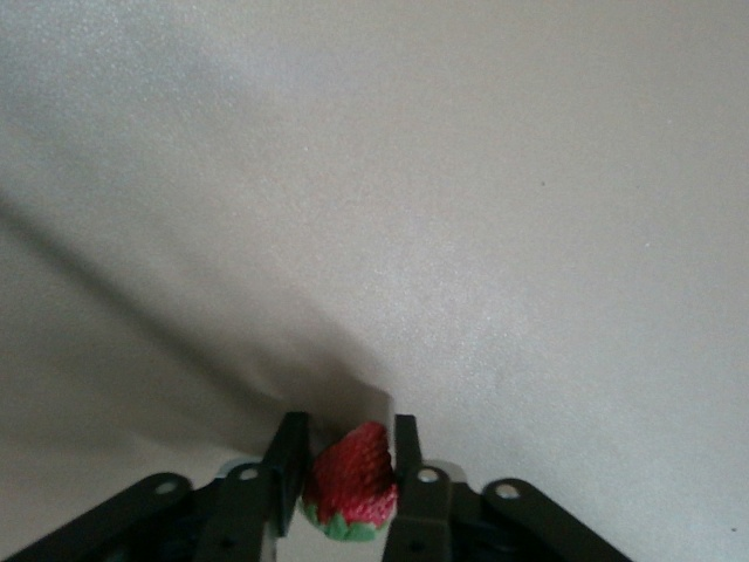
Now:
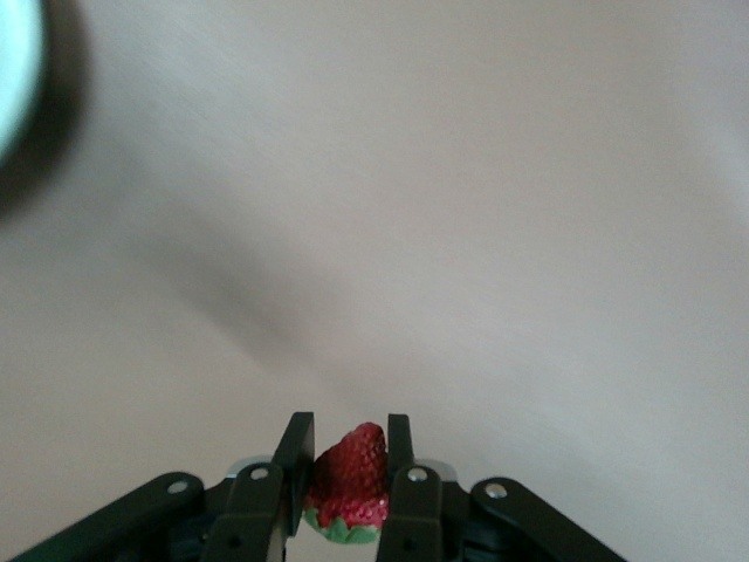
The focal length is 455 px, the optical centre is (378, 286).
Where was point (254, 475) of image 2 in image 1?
on the gripper
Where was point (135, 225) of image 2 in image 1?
out of view
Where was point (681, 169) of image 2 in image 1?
out of view
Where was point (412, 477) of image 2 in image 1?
on the gripper
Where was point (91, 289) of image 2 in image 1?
out of view
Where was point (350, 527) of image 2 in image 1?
moved
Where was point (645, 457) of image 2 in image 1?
[643, 202]
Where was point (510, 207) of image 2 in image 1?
out of view
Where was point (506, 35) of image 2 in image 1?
out of view
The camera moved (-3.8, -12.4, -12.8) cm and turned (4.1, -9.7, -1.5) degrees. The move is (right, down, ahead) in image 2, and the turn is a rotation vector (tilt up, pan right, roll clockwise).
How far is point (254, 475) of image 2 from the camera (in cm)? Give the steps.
Match in image 1: it moves with the camera, so can't triangulate
Estimated depth ≈ 11.7 cm
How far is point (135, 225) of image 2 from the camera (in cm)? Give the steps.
Match in image 1: out of view, so can't triangulate
Estimated depth ≈ 24.8 cm
